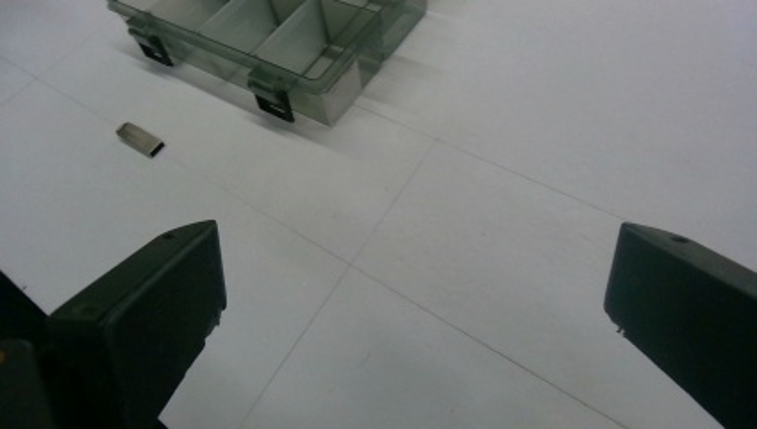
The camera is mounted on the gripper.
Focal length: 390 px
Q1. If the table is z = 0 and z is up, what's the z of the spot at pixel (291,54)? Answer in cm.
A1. 2.2 centimeters

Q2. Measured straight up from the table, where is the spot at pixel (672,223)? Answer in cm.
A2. 0.0 centimeters

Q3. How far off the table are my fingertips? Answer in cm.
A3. 8.8 centimeters

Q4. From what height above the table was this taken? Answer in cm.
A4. 19.1 centimeters

